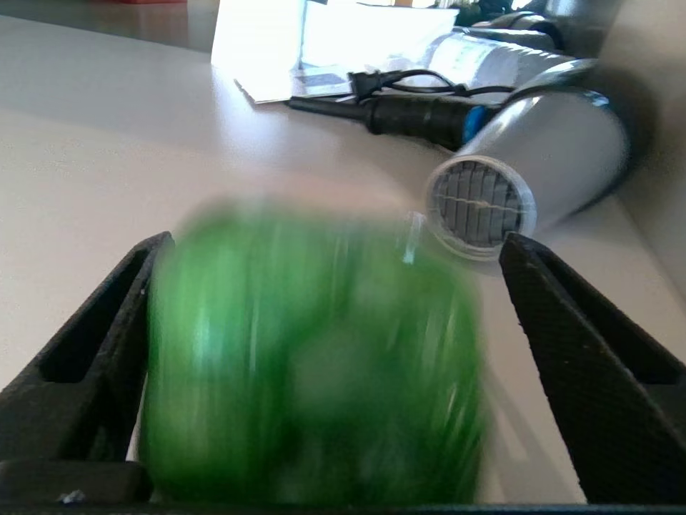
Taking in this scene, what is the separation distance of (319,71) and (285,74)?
3.9 cm

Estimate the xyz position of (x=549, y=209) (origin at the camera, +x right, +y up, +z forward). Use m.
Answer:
(0.099, 0.023, 0.231)

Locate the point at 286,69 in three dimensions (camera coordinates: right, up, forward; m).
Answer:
(-0.061, 0.199, 0.486)

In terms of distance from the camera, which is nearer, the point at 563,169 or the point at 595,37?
the point at 563,169

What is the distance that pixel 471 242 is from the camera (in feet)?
0.809

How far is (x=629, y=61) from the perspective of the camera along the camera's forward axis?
413mm

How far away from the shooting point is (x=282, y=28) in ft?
1.591

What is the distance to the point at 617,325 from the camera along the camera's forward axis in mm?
96

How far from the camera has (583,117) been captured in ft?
0.856

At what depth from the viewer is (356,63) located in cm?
51.0

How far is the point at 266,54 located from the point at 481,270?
1.192 ft

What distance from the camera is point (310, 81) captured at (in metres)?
0.462

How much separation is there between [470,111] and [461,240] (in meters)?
0.133

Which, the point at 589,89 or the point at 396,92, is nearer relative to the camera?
the point at 589,89

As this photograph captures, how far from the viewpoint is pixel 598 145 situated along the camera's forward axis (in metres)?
0.260

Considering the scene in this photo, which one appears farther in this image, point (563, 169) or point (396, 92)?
point (396, 92)

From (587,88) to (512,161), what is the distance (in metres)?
0.092

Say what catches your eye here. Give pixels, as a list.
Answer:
- green pepper (309, 357)
